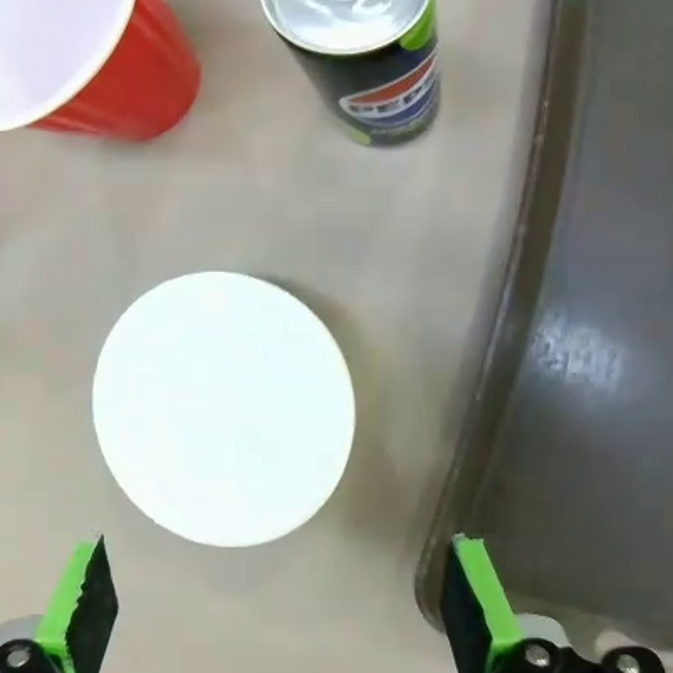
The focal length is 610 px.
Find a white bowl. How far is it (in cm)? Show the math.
Location: (224, 408)
Endpoints: (224, 272), (224, 546)
Span in pixels = 546 - 272 = 274 px
True span ≈ 11.3 cm
Depth = focal length * true span / span in pixels = 610 * 11.3 / 274 = 25.2 cm
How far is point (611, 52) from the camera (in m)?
0.218
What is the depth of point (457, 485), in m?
0.244
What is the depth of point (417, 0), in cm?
14.3
